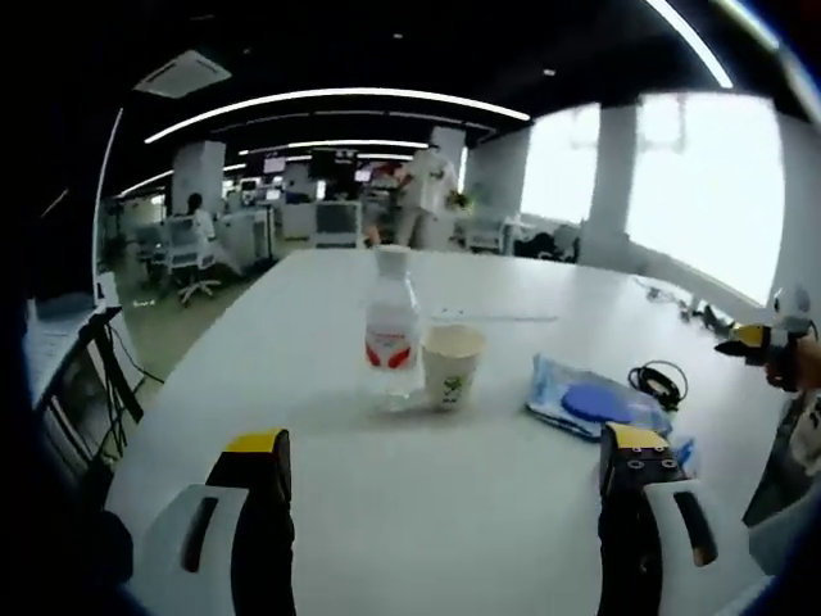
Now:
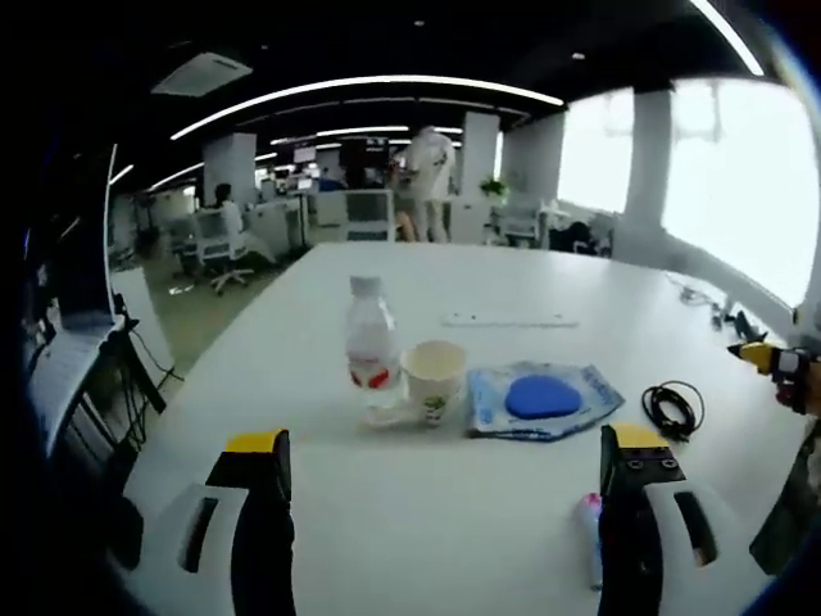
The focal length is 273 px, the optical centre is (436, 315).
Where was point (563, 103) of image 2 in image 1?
[530, 118]
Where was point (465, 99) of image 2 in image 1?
[434, 114]
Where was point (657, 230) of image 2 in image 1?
[621, 238]
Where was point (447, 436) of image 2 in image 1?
[458, 423]
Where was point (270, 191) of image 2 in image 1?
[235, 203]
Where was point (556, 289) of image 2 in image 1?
[532, 290]
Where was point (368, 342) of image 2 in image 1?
[391, 317]
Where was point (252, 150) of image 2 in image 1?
[220, 160]
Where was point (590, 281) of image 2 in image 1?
[566, 283]
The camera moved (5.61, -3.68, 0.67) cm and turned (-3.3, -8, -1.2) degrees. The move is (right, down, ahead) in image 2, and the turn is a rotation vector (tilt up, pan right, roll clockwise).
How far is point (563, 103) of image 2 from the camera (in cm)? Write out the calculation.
Same point in image 1: (530, 118)
Lens distortion: too large to triangulate
Estimated depth ≈ 307.2 cm
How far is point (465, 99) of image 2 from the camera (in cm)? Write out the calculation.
Same point in image 1: (434, 114)
Lens distortion: too large to triangulate
Estimated depth ≈ 392.1 cm
